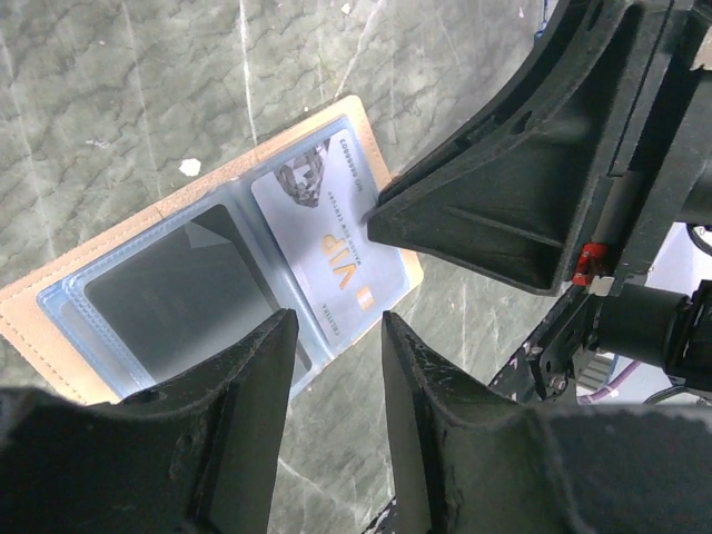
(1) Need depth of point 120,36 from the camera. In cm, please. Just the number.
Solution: 13.8
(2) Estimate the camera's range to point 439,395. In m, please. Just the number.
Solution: 0.080
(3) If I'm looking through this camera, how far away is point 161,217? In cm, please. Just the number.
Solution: 15.5
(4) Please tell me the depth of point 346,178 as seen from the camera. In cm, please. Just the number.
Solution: 20.2
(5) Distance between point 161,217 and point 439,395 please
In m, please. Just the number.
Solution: 0.121
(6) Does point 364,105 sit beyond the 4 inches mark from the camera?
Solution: Yes
